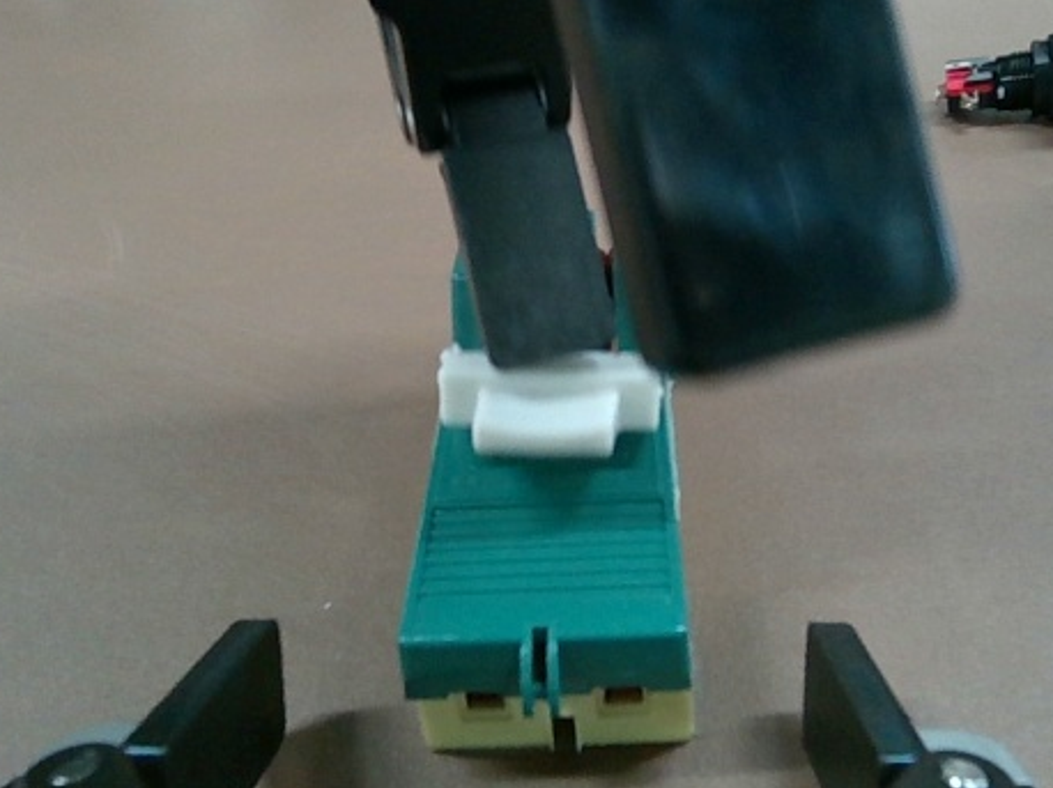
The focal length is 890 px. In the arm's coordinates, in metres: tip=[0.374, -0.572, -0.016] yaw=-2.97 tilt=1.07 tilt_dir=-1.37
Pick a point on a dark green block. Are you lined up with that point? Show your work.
Dark green block: at (548, 559)
Spot straight below the gripper: (542, 675)
Gap right in the picture: about 0.005 m
Gap up in the picture: about -0.005 m (measured in the arm's xy plane; from this camera angle, the point appears above the landing spot)
Picture right, in the arm's axes = (cos(yaw), sin(yaw)) = (cos(-2.97), sin(-2.97)) = (-0.985, -0.171)
Picture up, in the arm's axes = (-sin(yaw), cos(yaw)) = (0.171, -0.985)
Move = gap right * picture right + gap up * picture up = 0.005 * (-0.985, -0.171) + (-0.005) * (0.171, -0.985) = (-0.006, 0.004) m
New position = tip + move = (0.374, -0.572) + (-0.006, 0.004) = (0.368, -0.568) m
Distance to move = sqrt((-0.006)^2 + 0.004^2) = 0.007 m
Lined up (within 0.02 m)? 0.007 < 0.02, so yes
